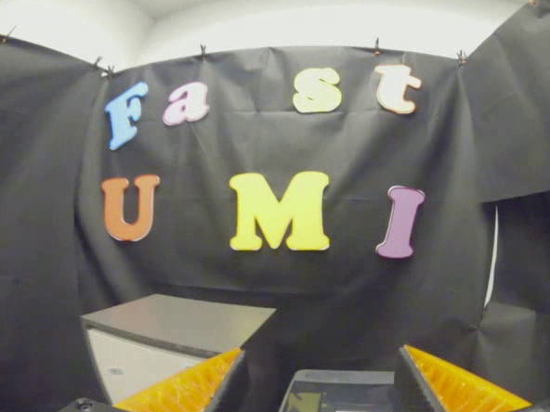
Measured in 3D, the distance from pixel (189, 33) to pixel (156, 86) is 0.430 meters.
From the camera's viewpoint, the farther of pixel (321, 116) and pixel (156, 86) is pixel (156, 86).
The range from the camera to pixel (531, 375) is 0.465 meters.
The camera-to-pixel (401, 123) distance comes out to 0.996 meters.
